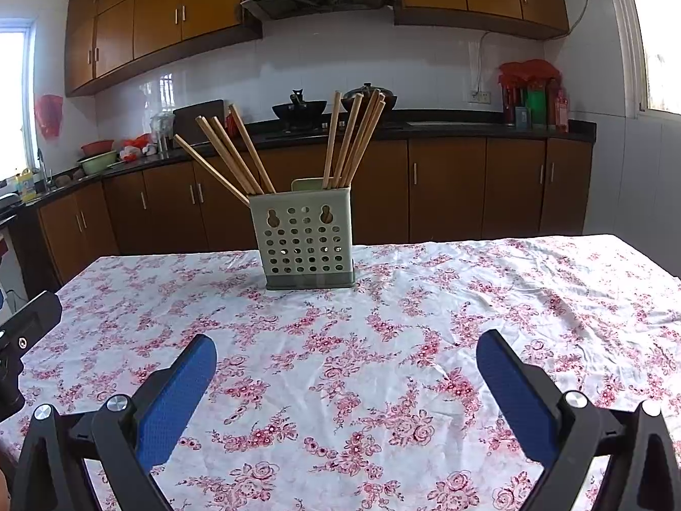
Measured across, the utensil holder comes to 127 mm.
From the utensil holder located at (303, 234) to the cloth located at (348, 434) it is 254 mm.
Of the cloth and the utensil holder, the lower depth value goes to the cloth.
